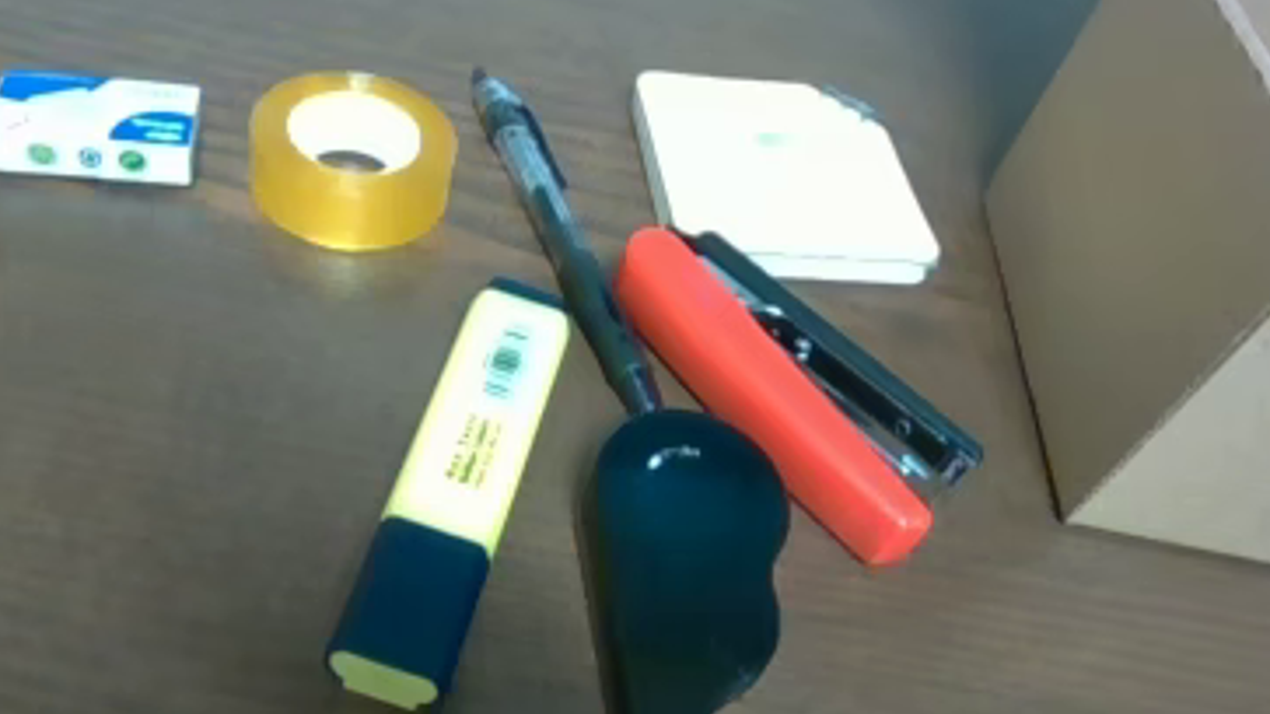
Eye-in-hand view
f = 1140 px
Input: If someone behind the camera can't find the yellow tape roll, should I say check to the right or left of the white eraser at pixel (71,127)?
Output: right
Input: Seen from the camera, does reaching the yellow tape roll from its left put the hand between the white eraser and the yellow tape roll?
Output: yes
